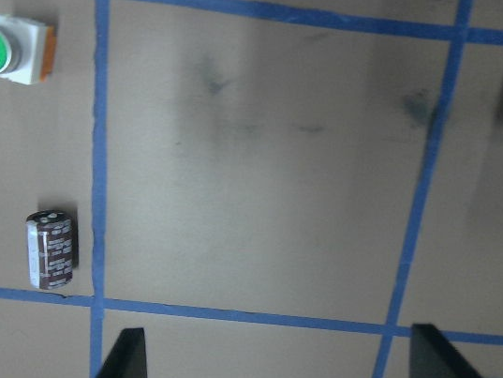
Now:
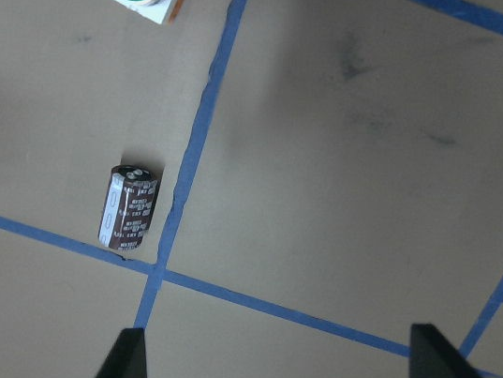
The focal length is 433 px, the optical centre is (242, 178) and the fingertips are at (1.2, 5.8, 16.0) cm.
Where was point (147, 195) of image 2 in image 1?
[63, 234]
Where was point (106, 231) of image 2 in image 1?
[34, 274]
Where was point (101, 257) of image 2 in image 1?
[43, 300]
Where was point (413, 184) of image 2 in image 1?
[299, 173]
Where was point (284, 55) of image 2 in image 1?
[153, 86]
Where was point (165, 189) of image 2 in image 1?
[83, 225]
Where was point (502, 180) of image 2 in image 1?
[375, 152]
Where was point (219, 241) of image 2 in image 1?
[144, 262]
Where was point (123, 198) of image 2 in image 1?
[40, 241]
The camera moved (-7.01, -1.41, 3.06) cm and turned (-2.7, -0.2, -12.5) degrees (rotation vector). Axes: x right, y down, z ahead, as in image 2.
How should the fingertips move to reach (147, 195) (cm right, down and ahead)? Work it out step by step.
Same point in image 1: (63, 234)
Lens distortion: small
With the camera's turn undone = (63, 234) rotated by (2.7, 0.2, 12.5) degrees = (60, 174)
Shift in x = 60 − 147 = -87 px
Pixels from centre = 60 − 242 = -182 px
Depth = (focal length × move right − pixels from centre × move ahead) ÷ shift = (433 × (-7.01) − (-182) × 3.06) ÷ (-87) = (-3035.33 − (-556.92)) ÷ (-87) = -2478.41 ÷ (-87) = 28.5 cm
Right of the camera = (x − centre x) × depth ÷ focal length = (147 − 242) × 28.5 ÷ 433 = -6.3 cm
Down from the camera = (y − centre y) × depth ÷ focal length = (195 − 178) × 28.5 ÷ 433 = 1.1 cm
From the fingertips = (right, down, depth) − fingertips = (-6.3, 1.1, 28.5) − (1.2, 5.8, 16.0) = (-7.5, -4.7, 12.5) cm
Is that point where the fingertips would close? no
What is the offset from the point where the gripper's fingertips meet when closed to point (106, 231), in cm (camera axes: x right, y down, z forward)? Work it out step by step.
Same point in image 1: (34, 274)
Lens distortion: small
With the camera's turn undone = (34, 274) rotated by (2.7, 0.2, 12.5) degrees = (24, 206)
Shift in x = 24 − 106 = -82 px
Pixels from centre = 24 − 242 = -218 px
Depth = (focal length × move right − pixels from centre × move ahead) ÷ shift = (433 × (-7.01) − (-218) × 3.06) ÷ (-82) = (-3035.33 − (-667.08)) ÷ (-82) = -2368.25 ÷ (-82) = 28.9 cm
Right of the camera = (x − centre x) × depth ÷ focal length = (106 − 242) × 28.9 ÷ 433 = -9.1 cm
Down from the camera = (y − centre y) × depth ÷ focal length = (231 − 178) × 28.9 ÷ 433 = 3.5 cm
From the fingertips = (right, down, depth) − fingertips = (-9.1, 3.5, 28.9) − (1.2, 5.8, 16.0) = (-10.3, -2.3, 12.9) cm
Is that point where the fingertips would close? no
